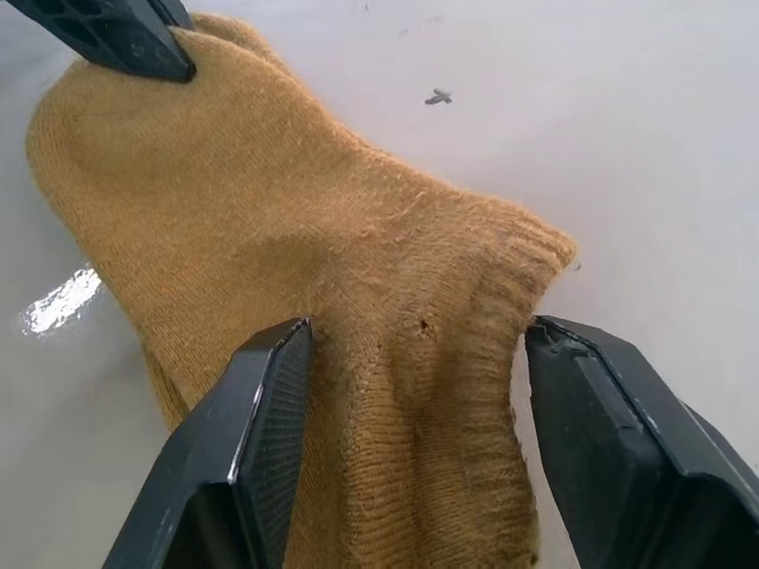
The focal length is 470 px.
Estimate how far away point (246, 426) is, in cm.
6.4
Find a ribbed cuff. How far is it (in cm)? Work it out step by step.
Pixel: (489, 368)
Endpoints: (487, 534), (525, 218)
Size in the image = sqrt((525 - 487)^2 + (534 - 218)^2) = 318 px
True size ≈ 5.8 cm
Depth = focal length * true size / size in the image = 470 * 5.8 / 318 = 8.6 cm
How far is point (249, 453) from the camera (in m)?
0.06
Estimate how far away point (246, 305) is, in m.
0.11
